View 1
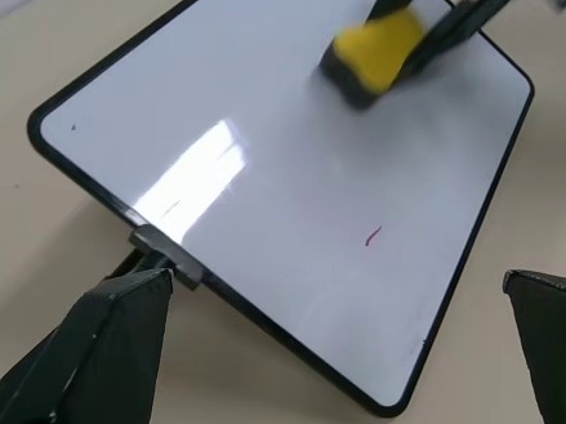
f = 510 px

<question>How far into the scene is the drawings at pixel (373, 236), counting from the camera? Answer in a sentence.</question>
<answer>The camera is 9.8 inches from the drawings at pixel (373, 236).</answer>
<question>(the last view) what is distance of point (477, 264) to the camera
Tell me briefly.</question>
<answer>Roughly 10.7 inches.</answer>
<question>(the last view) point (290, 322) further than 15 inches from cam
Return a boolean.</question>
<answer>false</answer>
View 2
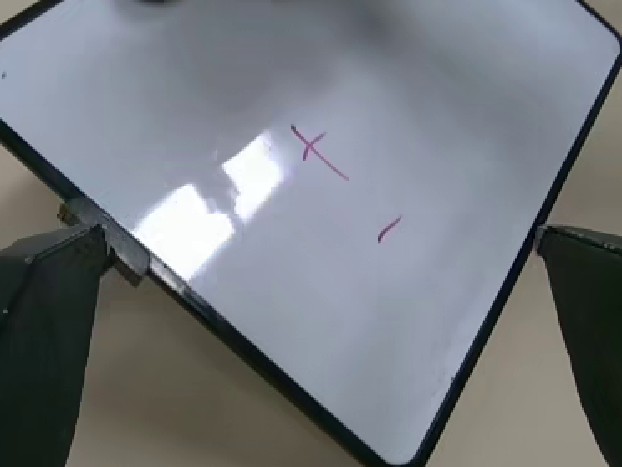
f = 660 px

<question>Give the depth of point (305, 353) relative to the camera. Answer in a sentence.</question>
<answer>Point (305, 353) sits about 8.4 inches away.</answer>
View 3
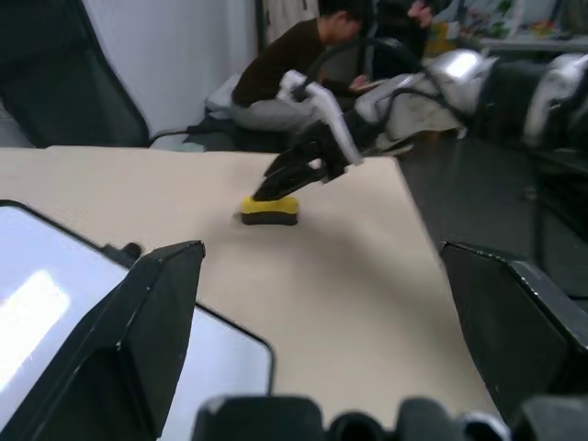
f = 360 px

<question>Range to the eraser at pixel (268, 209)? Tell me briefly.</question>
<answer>About 16.4 inches from the camera.</answer>
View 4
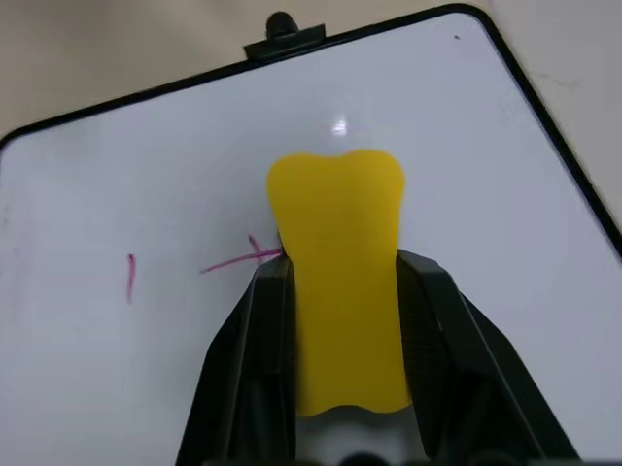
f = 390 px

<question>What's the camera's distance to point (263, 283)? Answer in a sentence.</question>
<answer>The depth is 3.2 inches.</answer>
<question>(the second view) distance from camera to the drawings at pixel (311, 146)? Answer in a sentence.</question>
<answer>The depth is 9.6 inches.</answer>
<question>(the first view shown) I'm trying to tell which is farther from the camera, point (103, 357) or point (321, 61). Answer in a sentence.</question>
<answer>Point (321, 61) is deeper.</answer>
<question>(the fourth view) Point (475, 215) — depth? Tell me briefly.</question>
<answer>Close to 4.7 inches.</answer>
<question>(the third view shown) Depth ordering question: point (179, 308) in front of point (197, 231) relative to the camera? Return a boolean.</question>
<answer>true</answer>
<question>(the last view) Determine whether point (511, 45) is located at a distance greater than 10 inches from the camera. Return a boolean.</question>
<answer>false</answer>
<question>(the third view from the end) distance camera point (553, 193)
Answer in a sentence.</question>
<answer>It's about 11.6 inches away.</answer>
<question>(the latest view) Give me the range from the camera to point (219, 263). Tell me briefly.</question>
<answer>About 4.9 inches from the camera.</answer>
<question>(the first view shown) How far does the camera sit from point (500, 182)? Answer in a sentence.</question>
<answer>It's roughly 12.3 inches from the lens.</answer>
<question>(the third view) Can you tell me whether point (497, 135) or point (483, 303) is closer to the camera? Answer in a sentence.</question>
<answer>The closer one is point (483, 303).</answer>
